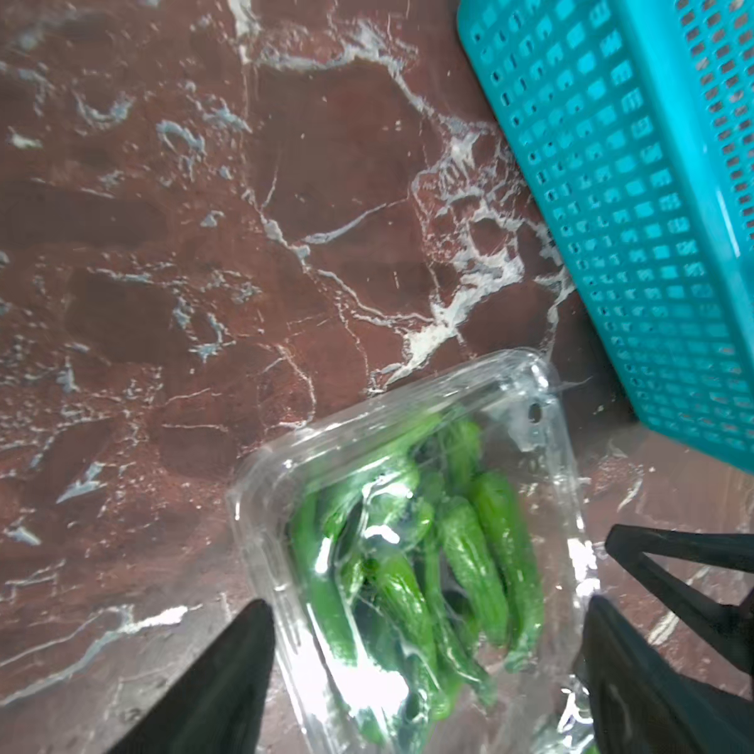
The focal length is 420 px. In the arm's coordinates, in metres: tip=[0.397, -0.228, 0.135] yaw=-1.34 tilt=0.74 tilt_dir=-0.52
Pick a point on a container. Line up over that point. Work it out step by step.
Container: at (311, 462)
Going straight down, the gripper lands at: (302, 513)
Offset right in the picture ~ 0.007 m
Offset up in the picture ~ 0.019 m
Picture right, in the arm's axes = (cos(yaw), sin(yaw)) = (cos(-1.34), sin(-1.34)) = (0.229, -0.973)
Picture up, in the arm's axes = (-sin(yaw), cos(yaw)) = (0.973, 0.229)
Move = offset right * picture right + offset up * picture up = 0.007 * (0.229, -0.973) + 0.019 * (0.973, 0.229) = (0.020, -0.002) m
Target = tip + move = (0.397, -0.228) + (0.020, -0.002) = (0.417, -0.230) m
Distance to move = sqrt(0.020**2 + (-0.002)**2) = 0.02010 m
Lined up before moving (within 0.02 m)? 0.02010 >= 0.02, so no
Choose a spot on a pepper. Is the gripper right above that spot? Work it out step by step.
Pepper: at (462, 540)
Going straight down, the gripper lands at: (302, 513)
Offset right in the picture ~ 0.064 m
Offset up in the picture ~ -0.014 m
Picture right, in the arm's axes = (cos(yaw), sin(yaw)) = (cos(-1.34), sin(-1.34)) = (0.229, -0.973)
Picture up, in the arm's axes = (-sin(yaw), cos(yaw)) = (0.973, 0.229)
Move = offset right * picture right + offset up * picture up = 0.064 * (0.229, -0.973) + (-0.014) * (0.973, 0.229) = (0.001, -0.065) m
Target = tip + move = (0.397, -0.228) + (0.001, -0.065) = (0.398, -0.293) m
Distance to move = sqrt(0.001**2 + (-0.065)**2) = 0.065 m
Lined up (within 0.02 m)? 0.065 >= 0.02, so no
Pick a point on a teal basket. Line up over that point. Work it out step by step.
Teal basket: at (705, 252)
Going straight down, the gripper lands at: (302, 513)
Offset right in the picture ~ 0.142 m
Offset up in the picture ~ 0.102 m
Picture right, in the arm's axes = (cos(yaw), sin(yaw)) = (cos(-1.34), sin(-1.34)) = (0.229, -0.973)
Picture up, in the arm's axes = (-sin(yaw), cos(yaw)) = (0.973, 0.229)
Move = offset right * picture right + offset up * picture up = 0.142 * (0.229, -0.973) + 0.102 * (0.973, 0.229) = (0.132, -0.115) m
Target = tip + move = (0.397, -0.228) + (0.132, -0.115) = (0.529, -0.343) m
Distance to move = sqrt(0.132**2 + (-0.115)**2) = 0.175 m
Lined up before moving (within 0.02 m)? 0.175 >= 0.02, so no
